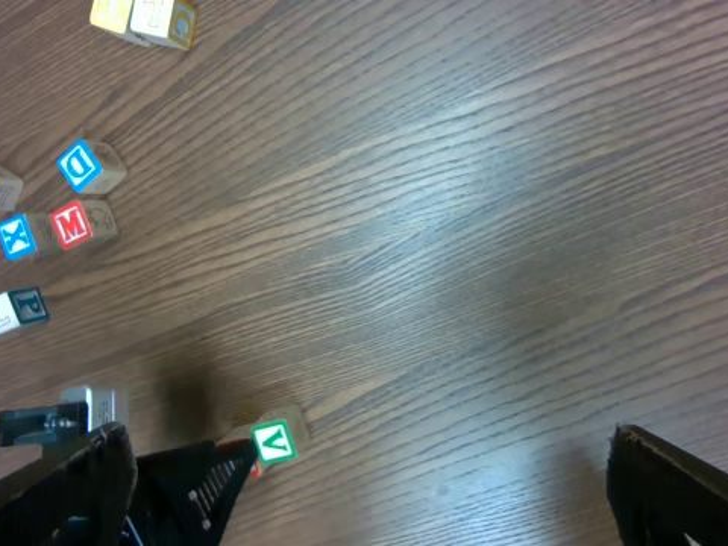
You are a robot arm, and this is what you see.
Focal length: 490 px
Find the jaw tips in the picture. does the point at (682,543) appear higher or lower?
lower
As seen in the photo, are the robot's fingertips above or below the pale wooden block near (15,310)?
below
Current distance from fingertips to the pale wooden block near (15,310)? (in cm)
41.0
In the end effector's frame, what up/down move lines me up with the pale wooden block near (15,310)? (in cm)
down 12.0
